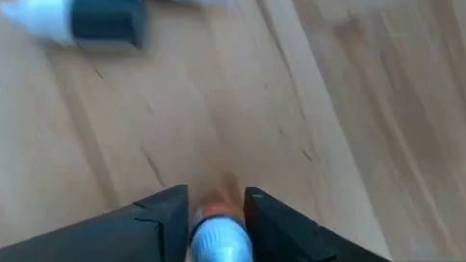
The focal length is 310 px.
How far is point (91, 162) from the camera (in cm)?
11.4
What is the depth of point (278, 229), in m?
0.075
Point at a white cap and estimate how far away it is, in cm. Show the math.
Location: (221, 258)
Edges: (192, 259), (252, 252)
Size in pixels = √((252 - 192)² + (259 - 252)²) = 60 px
Real size ≈ 1.6 cm
Distance = focal length × real size / size in pixels = 310 × 1.6 / 60 = 8.3 cm
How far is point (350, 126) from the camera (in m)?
0.112
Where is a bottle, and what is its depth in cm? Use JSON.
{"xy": [91, 18], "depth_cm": 9.6}
